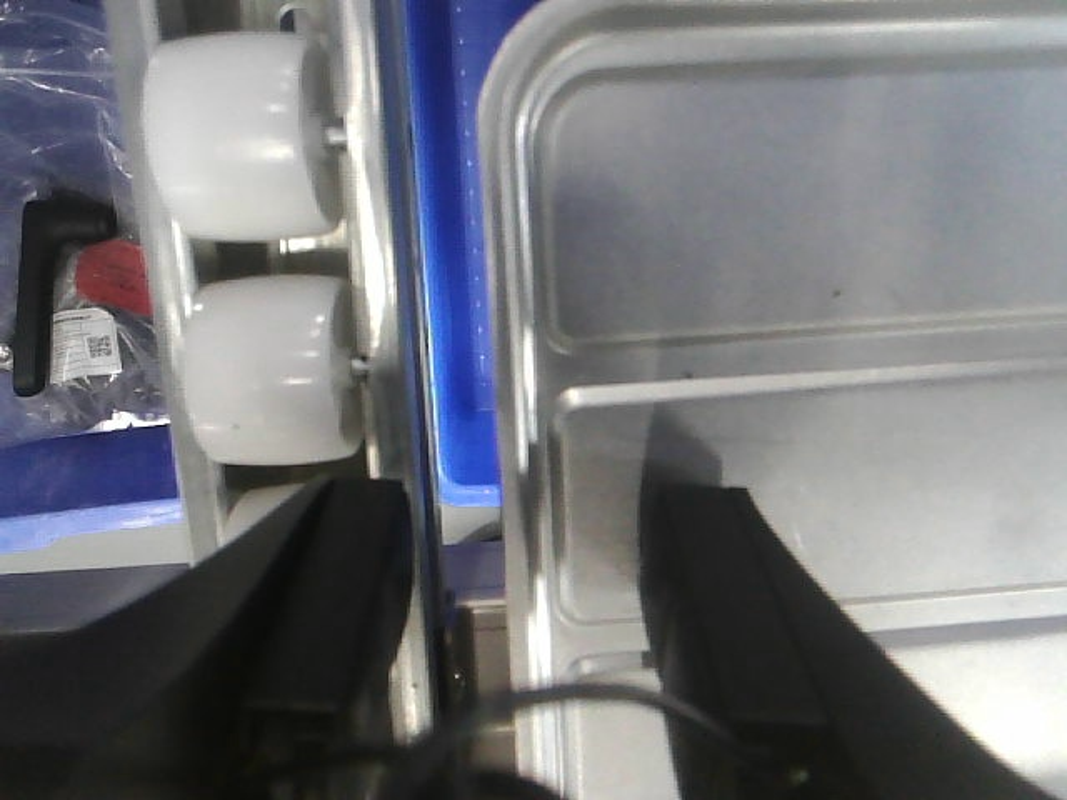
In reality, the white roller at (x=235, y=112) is 2.6cm wide.
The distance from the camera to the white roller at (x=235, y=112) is 12.1cm.
